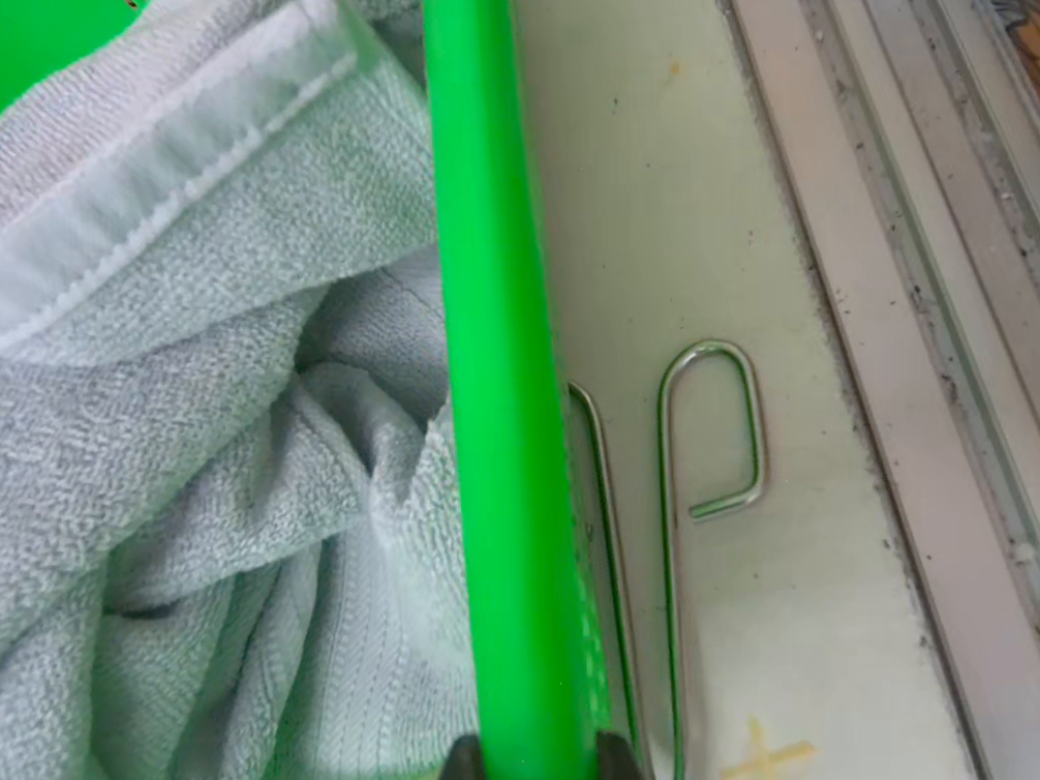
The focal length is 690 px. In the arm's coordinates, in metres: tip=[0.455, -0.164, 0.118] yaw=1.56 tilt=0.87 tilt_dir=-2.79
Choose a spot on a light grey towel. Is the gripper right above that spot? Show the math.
Light grey towel: pixel (101, 621)
Where the gripper would land: (686, 701)
Offset right in the image ~ -0.100 m
Offset up in the image ~ 0.020 m
Image right, in the arm's axes = (cos(yaw), sin(yaw)) = (cos(1.56), sin(1.56)) = (0.011, 1.000)
Image up, in the arm's axes = (-sin(yaw), cos(yaw)) = (-1.000, 0.011)
Move = offset right * image right + offset up * image up = -0.100 * (0.011, 1.000) + 0.020 * (-1.000, 0.011) = (-0.021, -0.100) m
Goal = tip + move = (0.455, -0.164) + (-0.021, -0.100) = (0.434, -0.264) m
Distance to move = sqrt((-0.021)**2 + (-0.100)**2) = 0.102 m
Lined up (within 0.02 m)? 0.102 >= 0.02, so no
